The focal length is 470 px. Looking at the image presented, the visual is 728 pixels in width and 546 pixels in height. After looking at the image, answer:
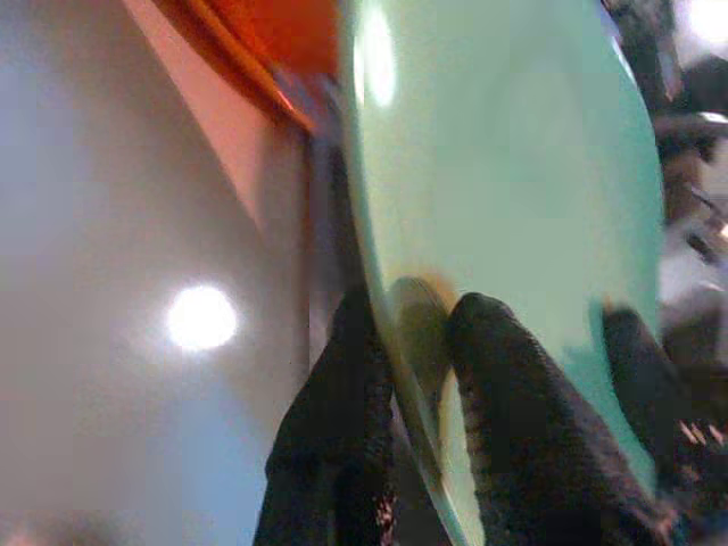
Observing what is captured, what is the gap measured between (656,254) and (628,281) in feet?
0.13

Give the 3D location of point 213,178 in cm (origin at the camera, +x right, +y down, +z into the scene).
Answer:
(-6.3, -4.1, 18.9)

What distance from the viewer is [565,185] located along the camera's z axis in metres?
0.17

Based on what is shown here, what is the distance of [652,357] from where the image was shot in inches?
7.18

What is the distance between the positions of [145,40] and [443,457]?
194 millimetres

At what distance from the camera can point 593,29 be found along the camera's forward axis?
17.9 cm

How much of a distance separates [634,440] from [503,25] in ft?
0.54

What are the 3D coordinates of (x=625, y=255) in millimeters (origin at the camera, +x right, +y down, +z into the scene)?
(115, -11, 205)

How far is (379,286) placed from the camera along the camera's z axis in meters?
0.08

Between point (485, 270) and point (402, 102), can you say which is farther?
point (485, 270)

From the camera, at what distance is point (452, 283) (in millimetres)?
110

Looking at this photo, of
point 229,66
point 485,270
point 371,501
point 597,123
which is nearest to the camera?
point 371,501

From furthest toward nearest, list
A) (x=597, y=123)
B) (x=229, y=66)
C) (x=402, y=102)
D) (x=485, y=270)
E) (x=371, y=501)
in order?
(x=229, y=66) → (x=597, y=123) → (x=485, y=270) → (x=402, y=102) → (x=371, y=501)

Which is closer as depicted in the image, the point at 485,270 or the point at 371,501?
the point at 371,501

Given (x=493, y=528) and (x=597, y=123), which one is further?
(x=597, y=123)

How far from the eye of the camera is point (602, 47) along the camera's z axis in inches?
7.31

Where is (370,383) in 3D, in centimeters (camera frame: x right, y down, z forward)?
(0.0, 1.6, 6.9)

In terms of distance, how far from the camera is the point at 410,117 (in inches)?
4.14

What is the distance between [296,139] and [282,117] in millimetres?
15

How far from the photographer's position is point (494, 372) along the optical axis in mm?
71

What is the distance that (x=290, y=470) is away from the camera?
61 millimetres

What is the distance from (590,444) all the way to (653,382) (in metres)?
0.15

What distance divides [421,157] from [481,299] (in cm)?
3.9
